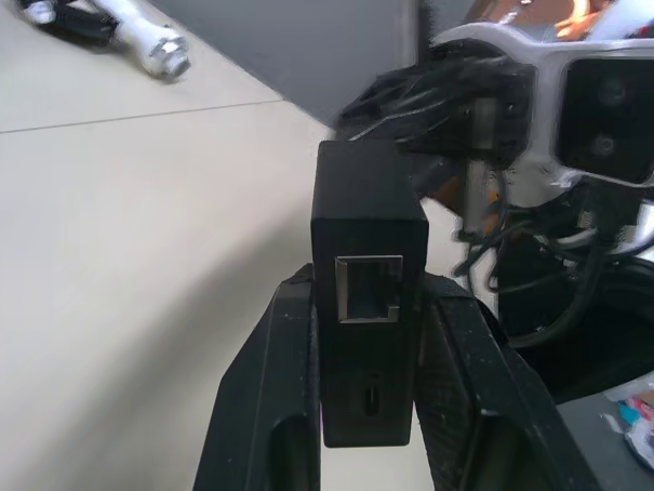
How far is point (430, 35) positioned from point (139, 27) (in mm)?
334

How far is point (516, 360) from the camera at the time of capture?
6.6 centimetres

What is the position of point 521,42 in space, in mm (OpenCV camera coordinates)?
(70, -73, 155)

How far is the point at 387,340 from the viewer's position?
0.081m

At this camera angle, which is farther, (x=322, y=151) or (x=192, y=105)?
(x=192, y=105)

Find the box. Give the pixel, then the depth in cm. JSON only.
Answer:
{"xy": [368, 227], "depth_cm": 7.4}

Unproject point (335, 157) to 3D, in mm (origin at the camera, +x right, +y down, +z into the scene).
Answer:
(2, -20, 98)

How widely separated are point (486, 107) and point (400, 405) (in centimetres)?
11.3

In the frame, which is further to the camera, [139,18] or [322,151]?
[139,18]

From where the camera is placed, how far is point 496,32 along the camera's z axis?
0.524 feet

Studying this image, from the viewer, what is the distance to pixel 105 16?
1.283 feet

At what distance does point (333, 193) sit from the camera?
0.083 metres

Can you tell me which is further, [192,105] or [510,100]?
[192,105]

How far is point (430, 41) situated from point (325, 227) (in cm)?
12.4

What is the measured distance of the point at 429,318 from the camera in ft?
0.250

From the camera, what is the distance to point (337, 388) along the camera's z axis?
86 millimetres

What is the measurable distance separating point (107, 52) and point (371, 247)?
0.478 m

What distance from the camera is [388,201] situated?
7.8 cm
